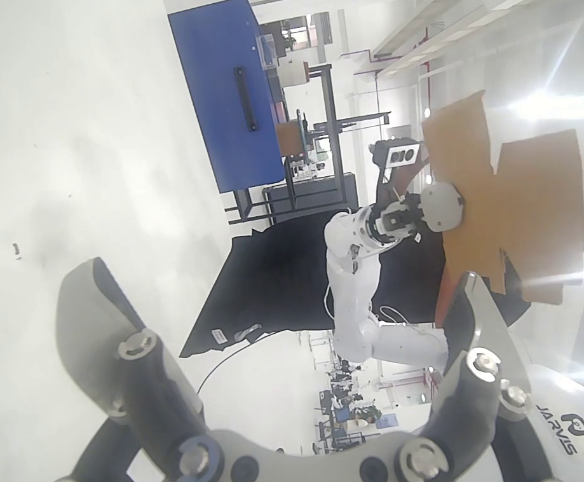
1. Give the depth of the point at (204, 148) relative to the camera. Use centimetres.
The camera is 68.1 cm from the point at (204, 148).
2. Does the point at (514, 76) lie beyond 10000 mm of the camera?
No
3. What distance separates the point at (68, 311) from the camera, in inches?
Approximately 3.2 in.
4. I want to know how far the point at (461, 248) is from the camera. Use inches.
The point at (461, 248) sits about 14.0 in away.
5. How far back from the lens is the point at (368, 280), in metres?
0.611 m or so.
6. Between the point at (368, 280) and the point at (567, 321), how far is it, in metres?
The distance is about 5.546 m.
